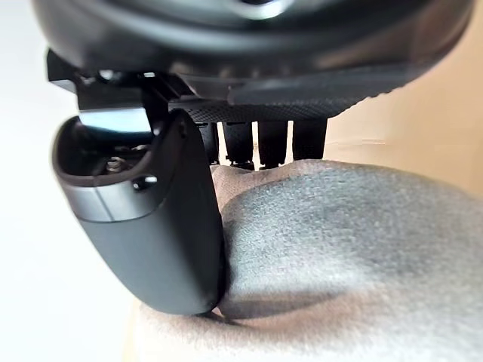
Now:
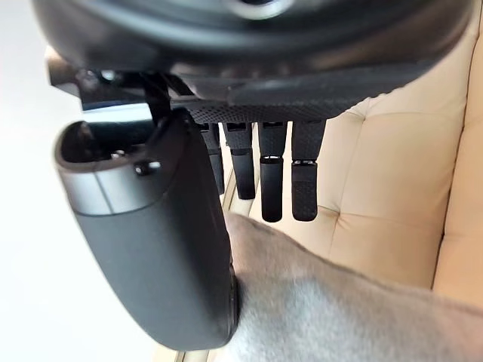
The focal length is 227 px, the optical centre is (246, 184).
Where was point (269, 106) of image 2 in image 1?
on the gripper
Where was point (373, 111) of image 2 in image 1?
hidden
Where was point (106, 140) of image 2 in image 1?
on the gripper
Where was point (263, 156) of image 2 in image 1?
on the gripper
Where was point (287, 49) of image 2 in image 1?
on the gripper
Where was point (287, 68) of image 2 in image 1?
on the gripper
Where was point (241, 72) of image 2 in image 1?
on the gripper
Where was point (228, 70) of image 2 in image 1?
on the gripper
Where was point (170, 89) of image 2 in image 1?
on the gripper
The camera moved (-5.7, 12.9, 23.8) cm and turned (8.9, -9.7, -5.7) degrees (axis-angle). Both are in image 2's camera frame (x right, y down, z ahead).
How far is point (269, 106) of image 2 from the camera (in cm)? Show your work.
Match in image 1: it moves with the camera, so can't triangulate
Depth by eye ≈ 8.3 cm
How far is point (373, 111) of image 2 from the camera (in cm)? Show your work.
Match in image 1: hidden, so can't triangulate
Depth by eye ≈ 48.4 cm
